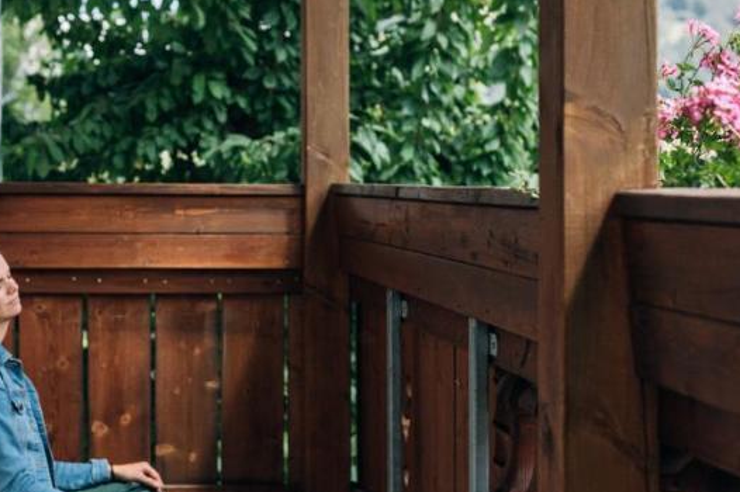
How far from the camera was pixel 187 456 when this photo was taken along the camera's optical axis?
16.0ft

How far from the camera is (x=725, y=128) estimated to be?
3272mm

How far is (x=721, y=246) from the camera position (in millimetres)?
1877

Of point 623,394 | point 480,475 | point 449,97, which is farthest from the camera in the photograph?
point 449,97

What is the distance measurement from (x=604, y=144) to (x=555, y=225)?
133 mm

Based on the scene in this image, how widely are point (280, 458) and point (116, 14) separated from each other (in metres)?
2.25

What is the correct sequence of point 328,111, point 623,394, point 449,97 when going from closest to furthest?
point 623,394
point 328,111
point 449,97

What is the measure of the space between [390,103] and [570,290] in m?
4.27

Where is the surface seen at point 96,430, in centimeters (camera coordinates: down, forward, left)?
(56, 480, 82)

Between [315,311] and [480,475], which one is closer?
[480,475]

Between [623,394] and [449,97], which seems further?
[449,97]

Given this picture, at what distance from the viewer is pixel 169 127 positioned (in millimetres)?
6334

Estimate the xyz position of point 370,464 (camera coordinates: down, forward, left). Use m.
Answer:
(0.64, 4.70, 0.00)

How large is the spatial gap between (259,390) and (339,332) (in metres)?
0.33

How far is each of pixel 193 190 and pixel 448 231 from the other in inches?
64.1

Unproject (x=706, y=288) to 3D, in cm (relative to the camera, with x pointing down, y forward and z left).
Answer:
(5, 193, -40)

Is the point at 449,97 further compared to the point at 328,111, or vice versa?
the point at 449,97

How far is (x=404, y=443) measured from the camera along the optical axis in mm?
4119

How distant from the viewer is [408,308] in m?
3.99

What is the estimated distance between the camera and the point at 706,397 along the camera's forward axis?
1.95 m

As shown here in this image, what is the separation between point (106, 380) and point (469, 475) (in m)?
1.87

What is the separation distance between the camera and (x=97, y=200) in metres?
4.74

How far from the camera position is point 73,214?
15.5 feet
